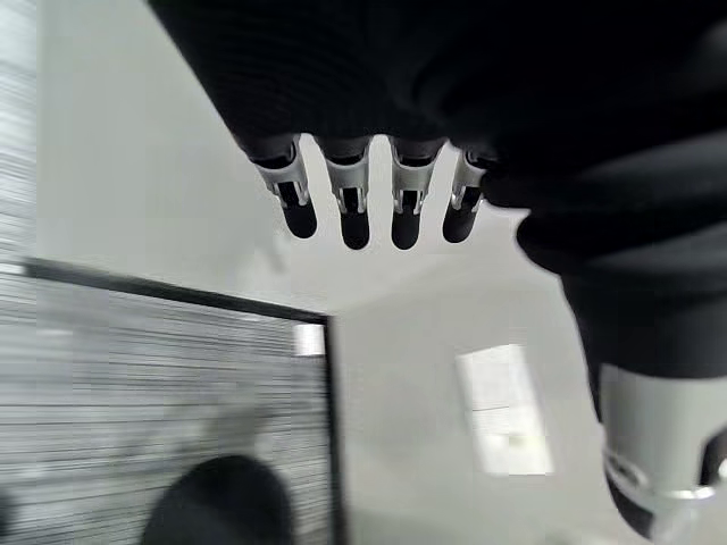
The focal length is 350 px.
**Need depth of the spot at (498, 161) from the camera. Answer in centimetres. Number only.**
6.9

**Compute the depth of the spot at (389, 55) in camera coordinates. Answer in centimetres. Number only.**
6.0

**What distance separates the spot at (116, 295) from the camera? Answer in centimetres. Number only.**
66.8

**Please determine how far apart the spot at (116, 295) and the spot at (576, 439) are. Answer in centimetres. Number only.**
81.9

